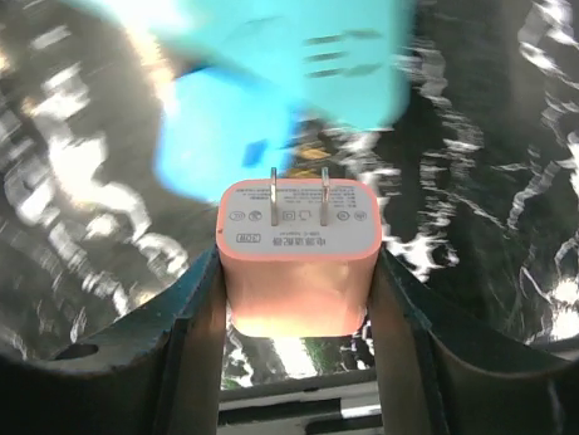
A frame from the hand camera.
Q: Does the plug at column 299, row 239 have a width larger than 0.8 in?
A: yes
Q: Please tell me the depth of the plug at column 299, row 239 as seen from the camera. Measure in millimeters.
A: 122
